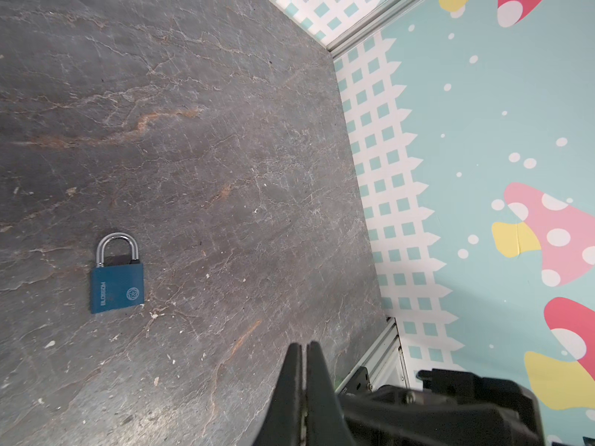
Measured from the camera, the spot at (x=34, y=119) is 204 millimetres away.
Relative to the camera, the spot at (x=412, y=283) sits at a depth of 645 millimetres.
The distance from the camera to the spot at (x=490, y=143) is 519 millimetres.
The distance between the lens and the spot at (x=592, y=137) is 427 millimetres.
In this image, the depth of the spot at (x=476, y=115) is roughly 529 millimetres.
